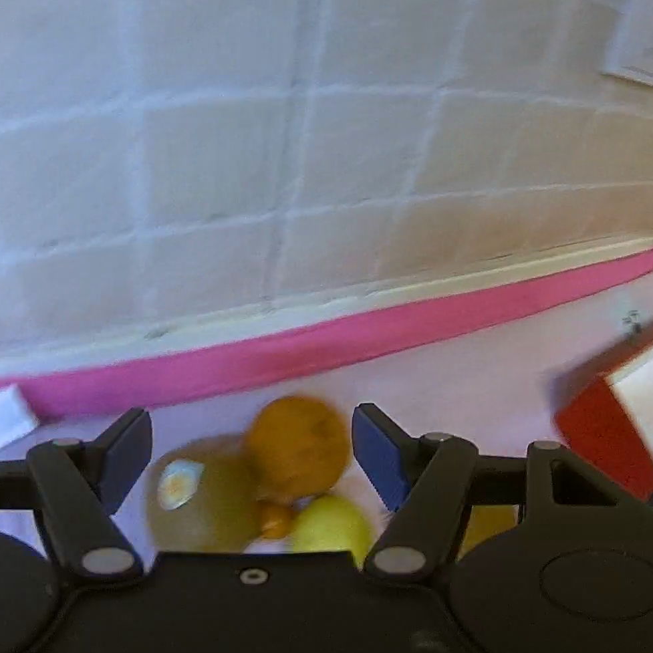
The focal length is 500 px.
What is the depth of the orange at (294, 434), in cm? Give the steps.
Physical size ≈ 5.6 cm
Edges: (280, 398), (319, 494)
Size in pixels = √((319 - 280)² + (494 - 398)²) = 104 px
Distance = focal length · physical size / size in pixels = 500 · 5.6 / 104 = 26.9 cm
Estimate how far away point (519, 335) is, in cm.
35.4
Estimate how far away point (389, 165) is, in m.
0.258
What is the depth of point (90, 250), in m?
0.241
